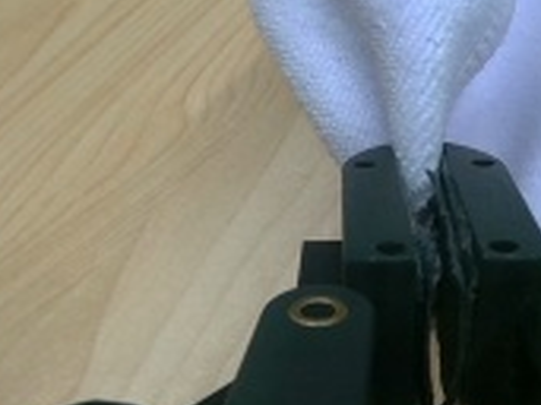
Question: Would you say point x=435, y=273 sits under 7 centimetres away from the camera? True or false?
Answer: false

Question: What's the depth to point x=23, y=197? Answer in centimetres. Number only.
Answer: 21.8

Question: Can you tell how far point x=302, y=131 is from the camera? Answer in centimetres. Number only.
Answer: 21.7

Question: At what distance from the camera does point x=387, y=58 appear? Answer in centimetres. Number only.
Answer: 11.6

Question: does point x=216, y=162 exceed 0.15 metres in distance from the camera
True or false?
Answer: true

